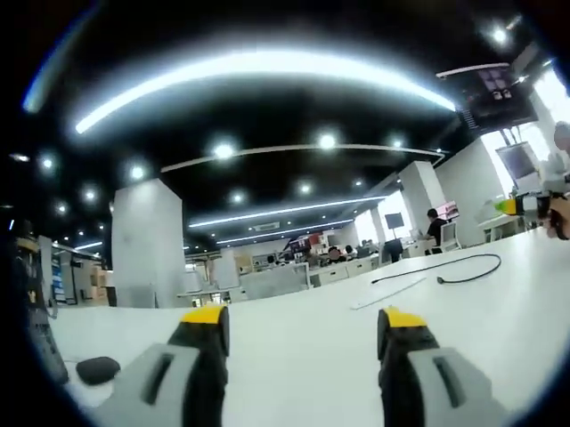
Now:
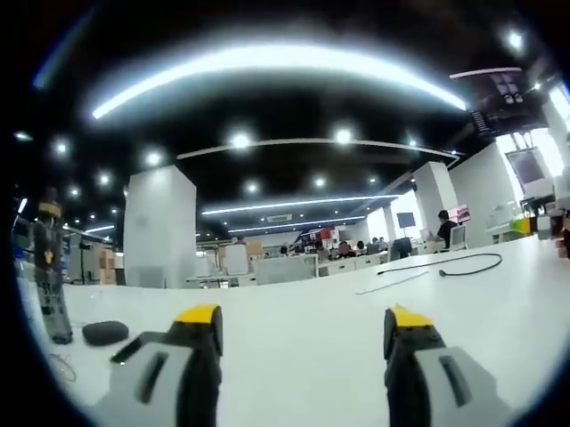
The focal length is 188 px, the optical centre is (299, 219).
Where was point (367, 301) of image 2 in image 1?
[365, 316]
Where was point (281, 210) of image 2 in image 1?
[269, 218]
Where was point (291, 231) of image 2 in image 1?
[280, 239]
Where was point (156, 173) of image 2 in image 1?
[141, 187]
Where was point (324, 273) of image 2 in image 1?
[316, 282]
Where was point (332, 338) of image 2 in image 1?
[333, 365]
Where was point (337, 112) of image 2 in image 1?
[322, 117]
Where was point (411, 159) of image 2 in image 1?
[396, 160]
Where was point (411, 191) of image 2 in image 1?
[398, 192]
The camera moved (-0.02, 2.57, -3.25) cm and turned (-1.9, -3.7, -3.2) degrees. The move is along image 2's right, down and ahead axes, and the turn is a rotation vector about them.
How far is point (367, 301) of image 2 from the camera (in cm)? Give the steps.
Match in image 1: (365, 316)
Lens distortion: too large to triangulate
Estimated depth ≈ 41.8 cm
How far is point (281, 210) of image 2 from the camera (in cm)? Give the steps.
Match in image 1: (269, 218)
Lens distortion: small
Without the rotation = (269, 218) rotated by (1.9, 3.7, 3.2) degrees = (282, 210)
Disparity in x = 282 - 281 = 1 px, too small to triangulate
Estimated depth ≈ 580.9 cm
